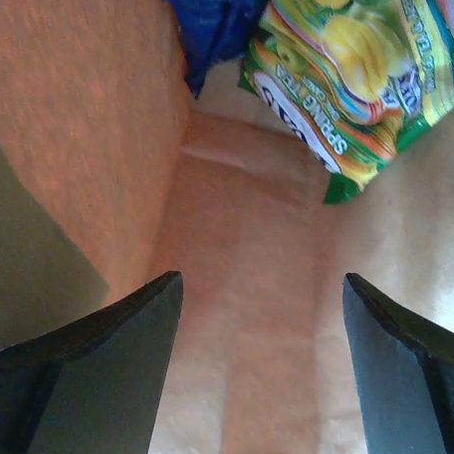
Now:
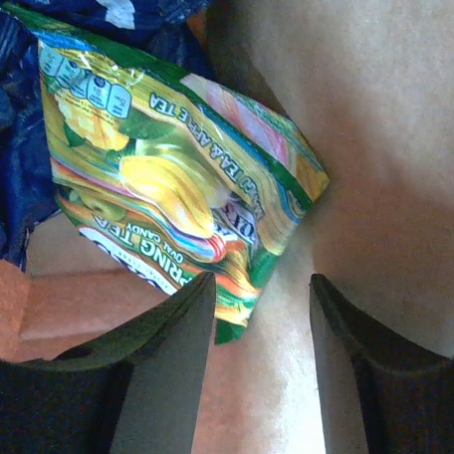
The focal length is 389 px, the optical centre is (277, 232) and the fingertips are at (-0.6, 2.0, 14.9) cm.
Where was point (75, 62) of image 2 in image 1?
out of view
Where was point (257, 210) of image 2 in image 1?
[430, 84]
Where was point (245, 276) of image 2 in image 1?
[393, 138]
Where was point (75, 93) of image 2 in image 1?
out of view
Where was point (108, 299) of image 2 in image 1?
[245, 144]
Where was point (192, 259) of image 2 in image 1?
[347, 119]
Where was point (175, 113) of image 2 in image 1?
out of view
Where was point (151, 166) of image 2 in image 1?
[351, 30]
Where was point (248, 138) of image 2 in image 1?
[446, 23]
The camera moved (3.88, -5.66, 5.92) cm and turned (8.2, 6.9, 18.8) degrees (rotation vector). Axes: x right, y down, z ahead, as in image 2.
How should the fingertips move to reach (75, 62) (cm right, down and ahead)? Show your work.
In image 1: out of view, so can't triangulate
Estimated depth ≈ 16.0 cm
Right of the camera ≈ -8.5 cm
Down from the camera ≈ -7.1 cm
Offset = (right, down, depth) - fingertips = (-8.5, -7.1, 16.0) - (-0.6, 2.0, 14.9) = (-7.9, -9.1, 1.1) cm
Would closing now pinch that exact spot? no
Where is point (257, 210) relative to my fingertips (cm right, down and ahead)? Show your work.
In image 1: (430, 84)
Lens distortion: small
Without the rotation = (430, 84) rotated by (-8.2, -6.9, -18.8) degrees = (331, 117)
Parallax in y = 117 - 210 = -93 px
Pixels from centre = 117 - 232 = -115 px
Depth = (focal length * move down - pixels from centre * move ahead) / parallax = (389 * (-5.66) - (-115) * 5.92) / (-93) = (-2201.74 - (-680.8)) / (-93) = -1520.94 / (-93) = 16.4 cm
Right of the camera = (x - centre x) * depth / focal length = (257 - 277) * 16.4 / 389 = -0.8 cm
Down from the camera = (y - centre y) * depth / focal length = (210 - 232) * 16.4 / 389 = -0.9 cm
Offset = (right, down, depth) - fingertips = (-0.8, -0.9, 16.4) - (-0.6, 2.0, 14.9) = (-0.2, -2.9, 1.5) cm
Would closing now pinch that exact spot? no
